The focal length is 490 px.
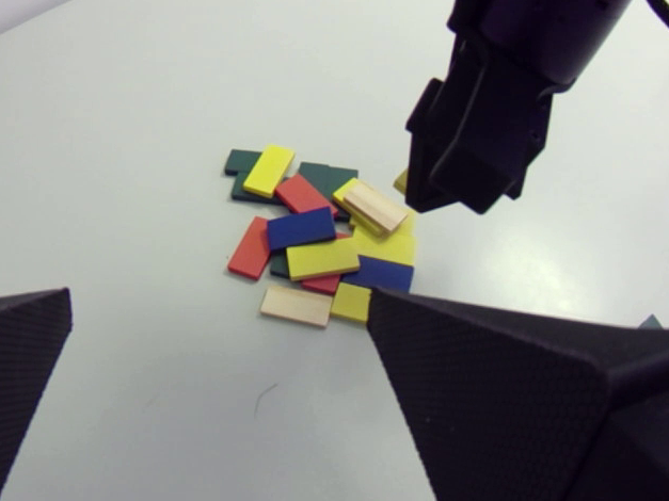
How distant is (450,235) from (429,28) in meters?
0.242

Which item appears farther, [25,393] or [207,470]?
[207,470]

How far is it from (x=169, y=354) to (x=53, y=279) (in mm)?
103

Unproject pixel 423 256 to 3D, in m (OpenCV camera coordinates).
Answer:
(0.057, 0.005, 0.309)

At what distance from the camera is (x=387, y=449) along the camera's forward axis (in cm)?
24.6

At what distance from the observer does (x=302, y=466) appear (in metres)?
0.240

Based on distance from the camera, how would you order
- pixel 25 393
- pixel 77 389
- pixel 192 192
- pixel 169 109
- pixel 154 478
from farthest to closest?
pixel 169 109 > pixel 192 192 > pixel 77 389 > pixel 154 478 > pixel 25 393

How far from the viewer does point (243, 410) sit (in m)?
0.255

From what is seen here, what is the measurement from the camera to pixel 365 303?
0.937ft

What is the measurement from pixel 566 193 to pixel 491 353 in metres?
0.305

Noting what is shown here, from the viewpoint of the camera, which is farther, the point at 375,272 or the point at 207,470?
the point at 375,272

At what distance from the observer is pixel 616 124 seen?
37.5 centimetres

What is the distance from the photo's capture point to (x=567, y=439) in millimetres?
56

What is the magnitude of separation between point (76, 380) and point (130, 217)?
0.404ft

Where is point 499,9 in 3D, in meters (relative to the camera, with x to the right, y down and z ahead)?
(0.062, -0.079, 0.147)

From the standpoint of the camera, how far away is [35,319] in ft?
0.272

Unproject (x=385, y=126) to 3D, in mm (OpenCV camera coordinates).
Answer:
(42, -94, 369)

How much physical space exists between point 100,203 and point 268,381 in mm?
183

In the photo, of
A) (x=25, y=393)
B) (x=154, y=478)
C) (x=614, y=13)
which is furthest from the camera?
(x=154, y=478)

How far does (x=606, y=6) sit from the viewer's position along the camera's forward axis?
129mm

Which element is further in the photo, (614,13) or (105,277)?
(105,277)

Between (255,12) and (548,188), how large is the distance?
0.339 m

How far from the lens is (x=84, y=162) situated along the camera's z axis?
0.347 metres
